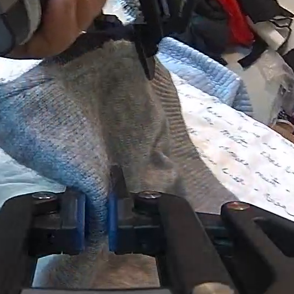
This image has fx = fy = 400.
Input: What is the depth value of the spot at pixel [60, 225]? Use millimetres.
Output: around 93 millimetres
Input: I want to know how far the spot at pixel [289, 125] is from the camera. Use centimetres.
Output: around 210.5 centimetres
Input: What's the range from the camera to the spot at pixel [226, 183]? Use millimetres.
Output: around 434 millimetres
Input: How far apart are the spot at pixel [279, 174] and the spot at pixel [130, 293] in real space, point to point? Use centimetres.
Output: around 50.7 centimetres
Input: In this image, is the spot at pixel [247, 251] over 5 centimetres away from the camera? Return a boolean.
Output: true
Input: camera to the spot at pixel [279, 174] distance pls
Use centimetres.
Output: around 53.4 centimetres
